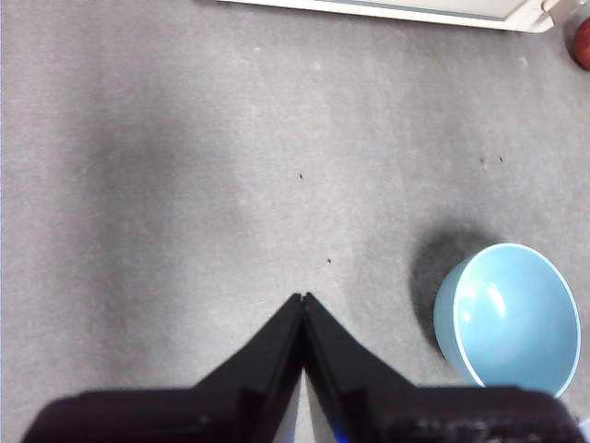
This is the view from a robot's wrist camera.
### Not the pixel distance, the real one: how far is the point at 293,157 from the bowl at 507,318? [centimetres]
23.3cm

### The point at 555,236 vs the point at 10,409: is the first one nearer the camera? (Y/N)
N

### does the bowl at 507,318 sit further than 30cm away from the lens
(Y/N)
Y

